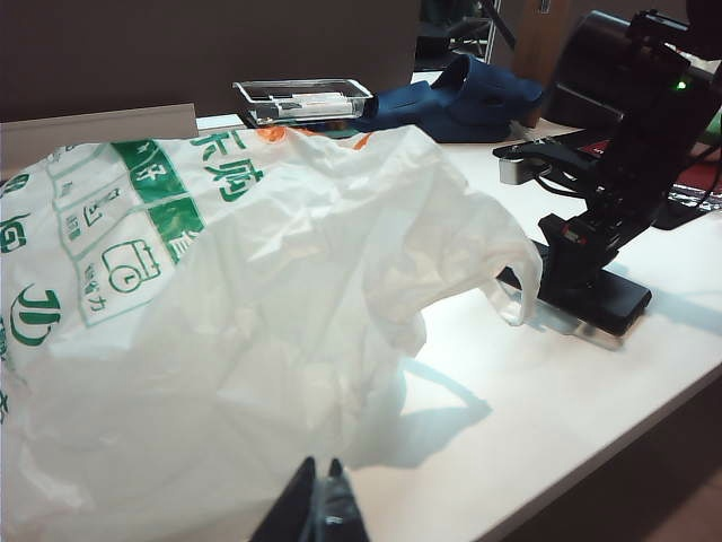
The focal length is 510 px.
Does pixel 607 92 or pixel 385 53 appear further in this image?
pixel 385 53

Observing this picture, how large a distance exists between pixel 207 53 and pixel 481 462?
66.5 centimetres

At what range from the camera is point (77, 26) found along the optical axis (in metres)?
0.628

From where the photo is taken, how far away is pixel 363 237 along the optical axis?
24.6 centimetres

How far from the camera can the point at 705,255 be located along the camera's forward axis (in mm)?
562

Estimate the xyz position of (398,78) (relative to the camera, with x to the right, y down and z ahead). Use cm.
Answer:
(5.1, -35.4, 93.8)

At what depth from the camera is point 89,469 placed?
0.197 metres

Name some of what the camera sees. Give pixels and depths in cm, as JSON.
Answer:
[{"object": "power bank", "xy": [610, 300], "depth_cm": 44.5}, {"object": "bag", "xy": [226, 317], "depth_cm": 22.1}]

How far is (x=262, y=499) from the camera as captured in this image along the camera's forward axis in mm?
246

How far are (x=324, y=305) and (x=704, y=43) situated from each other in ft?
1.012

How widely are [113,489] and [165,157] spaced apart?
0.163m

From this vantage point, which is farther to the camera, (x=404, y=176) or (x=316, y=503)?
(x=404, y=176)

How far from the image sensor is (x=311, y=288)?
255 millimetres

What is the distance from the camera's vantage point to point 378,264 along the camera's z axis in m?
0.258

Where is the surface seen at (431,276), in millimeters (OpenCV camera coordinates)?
(29, 2, 243)

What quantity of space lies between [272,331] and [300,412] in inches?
1.66

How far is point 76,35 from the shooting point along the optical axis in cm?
63.2
